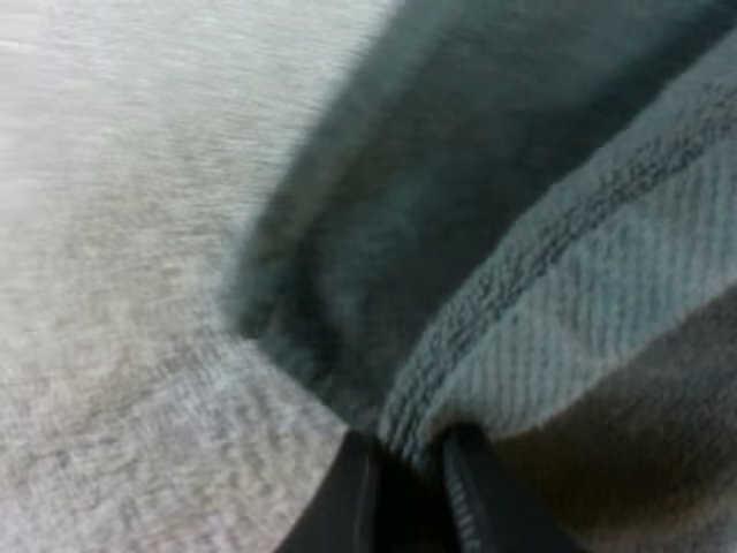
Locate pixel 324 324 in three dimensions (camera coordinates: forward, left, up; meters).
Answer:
(0.133, 0.011, -0.007)

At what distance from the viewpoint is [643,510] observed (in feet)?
0.387

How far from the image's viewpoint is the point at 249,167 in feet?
0.501

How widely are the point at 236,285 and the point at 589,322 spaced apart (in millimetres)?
68

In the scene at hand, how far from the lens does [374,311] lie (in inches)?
5.11

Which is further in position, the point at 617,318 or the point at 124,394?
the point at 124,394

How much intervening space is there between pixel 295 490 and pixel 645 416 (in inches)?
2.91

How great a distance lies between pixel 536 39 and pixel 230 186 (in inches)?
2.74

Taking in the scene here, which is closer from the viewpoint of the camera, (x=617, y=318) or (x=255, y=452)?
(x=617, y=318)

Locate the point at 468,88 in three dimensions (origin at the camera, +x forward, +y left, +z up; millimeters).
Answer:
(136, -16, 39)

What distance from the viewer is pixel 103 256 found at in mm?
153

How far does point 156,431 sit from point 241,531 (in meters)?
0.028

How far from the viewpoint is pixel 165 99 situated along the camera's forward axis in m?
0.155

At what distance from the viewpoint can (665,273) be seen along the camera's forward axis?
0.349 feet

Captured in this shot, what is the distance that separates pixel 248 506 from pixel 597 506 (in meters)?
0.074

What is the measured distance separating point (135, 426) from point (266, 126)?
0.233 ft

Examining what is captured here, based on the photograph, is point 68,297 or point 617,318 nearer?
point 617,318

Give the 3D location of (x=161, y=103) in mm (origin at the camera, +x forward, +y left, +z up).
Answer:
(155, 49, 41)

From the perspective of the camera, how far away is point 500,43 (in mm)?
137

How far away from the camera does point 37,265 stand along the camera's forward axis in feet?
0.503

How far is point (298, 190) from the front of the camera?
0.139 meters
